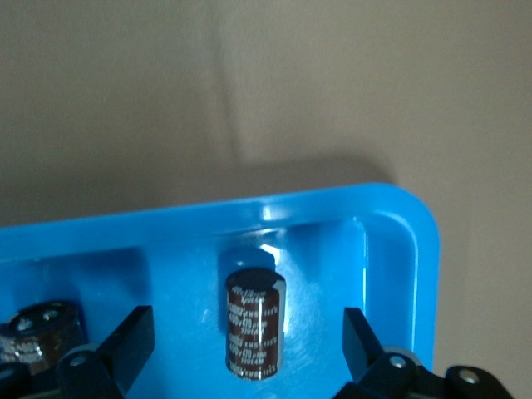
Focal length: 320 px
(1) Before I do anything, I need to know how wide the upright dark capacitor is. Tell me briefly.
Solution: Around 27mm, I'd say.
(2) How long is the upright dark capacitor please? Tell me briefly.
Solution: About 54mm, I think.
(3) Depth to the upright dark capacitor, please. Tell me briefly.
Solution: Estimated at 146mm.
